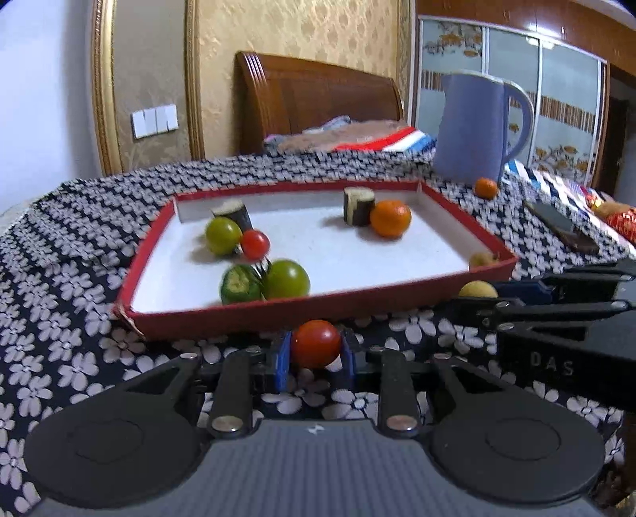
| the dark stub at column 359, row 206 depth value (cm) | 31.0 |
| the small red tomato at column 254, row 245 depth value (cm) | 25.8 |
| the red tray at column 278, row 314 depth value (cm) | 18.8 |
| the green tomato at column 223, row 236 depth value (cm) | 25.7 |
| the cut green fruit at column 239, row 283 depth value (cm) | 19.8 |
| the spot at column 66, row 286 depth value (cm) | 22.3 |
